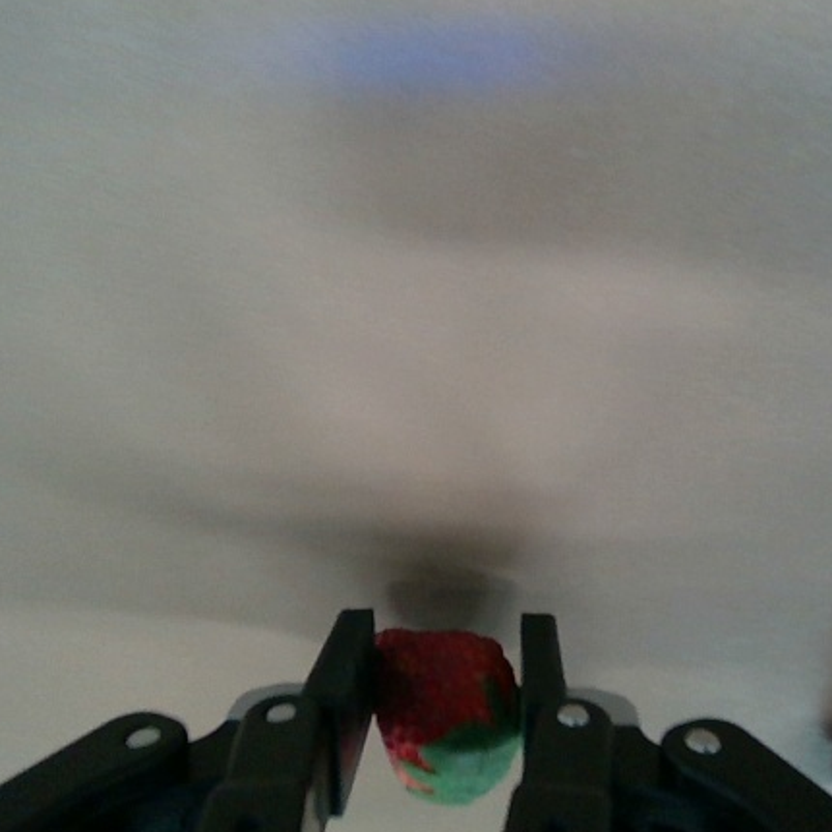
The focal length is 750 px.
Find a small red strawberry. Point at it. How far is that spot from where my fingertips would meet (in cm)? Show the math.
Where the fingertips would meet: at (450, 656), depth ≈ 16.4 cm
Small red strawberry: at (445, 695), depth ≈ 13.9 cm
Forward = object depth - fingertip depth = 13.9 - 16.4 = -2.5 cm
Right of the fingertips ≈ 0.1 cm
Down from the fingertips ≈ -0.2 cm
Total distance = √(forward² + right² + down²) = √((-2.5)² + 0.1² + (-0.2)²) = 2.5 cm
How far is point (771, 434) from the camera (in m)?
0.143
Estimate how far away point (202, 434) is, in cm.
14.7
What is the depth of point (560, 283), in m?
0.131
